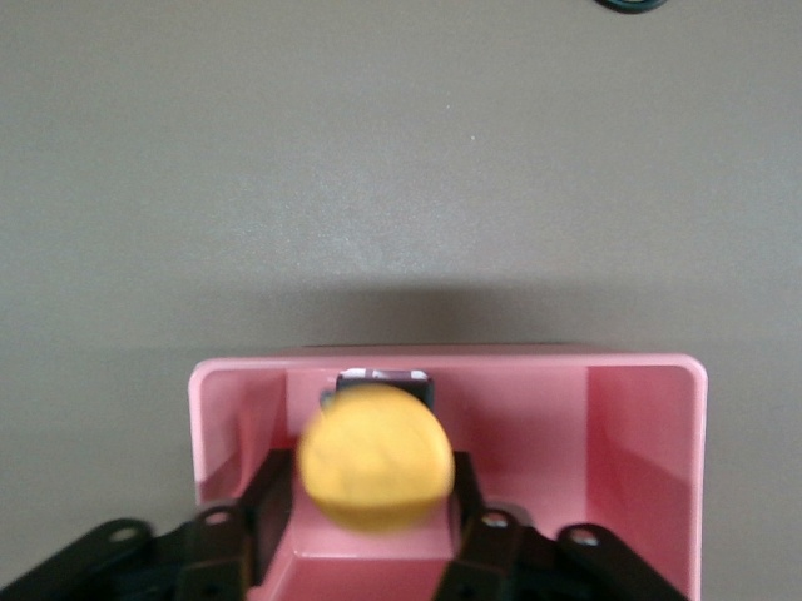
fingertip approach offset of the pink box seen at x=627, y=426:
1 cm.
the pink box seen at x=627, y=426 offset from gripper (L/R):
Right by 9 cm.
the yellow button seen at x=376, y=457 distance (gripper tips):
4 cm.
